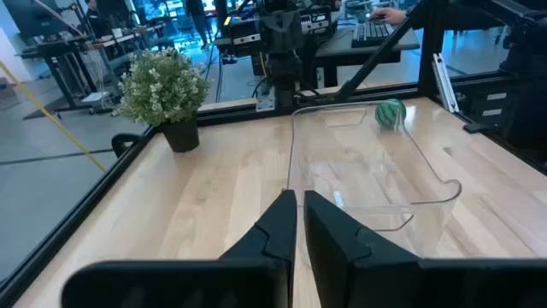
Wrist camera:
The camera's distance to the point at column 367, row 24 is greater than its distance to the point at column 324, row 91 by 413 mm.
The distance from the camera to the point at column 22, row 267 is 366 mm.
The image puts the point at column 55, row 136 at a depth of 3441 mm.
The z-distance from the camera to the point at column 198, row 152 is 617 mm.
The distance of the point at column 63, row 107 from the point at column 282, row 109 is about 4833 mm.
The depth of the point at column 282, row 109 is 731 mm.
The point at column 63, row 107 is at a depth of 4216 mm.
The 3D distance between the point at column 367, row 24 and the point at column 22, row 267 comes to 1390 mm.
